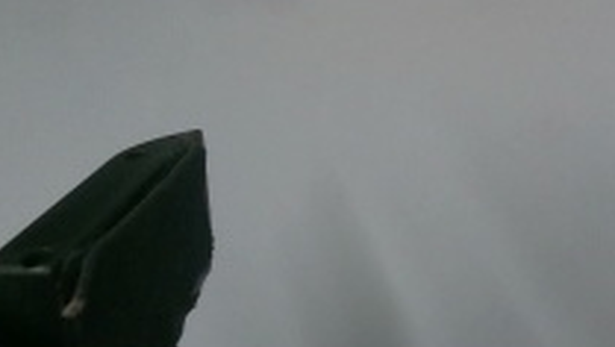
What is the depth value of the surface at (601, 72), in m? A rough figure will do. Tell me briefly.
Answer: Looks like 0.18 meters.
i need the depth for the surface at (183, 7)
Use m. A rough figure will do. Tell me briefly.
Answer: Looks like 0.24 meters.
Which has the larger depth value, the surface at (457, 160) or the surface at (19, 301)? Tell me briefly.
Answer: The surface at (457, 160) is the farther one.
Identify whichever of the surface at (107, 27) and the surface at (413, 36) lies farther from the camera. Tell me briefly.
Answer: The surface at (107, 27) is the farther one.
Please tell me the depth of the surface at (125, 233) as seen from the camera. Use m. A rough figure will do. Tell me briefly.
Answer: About 0.07 meters from the camera.
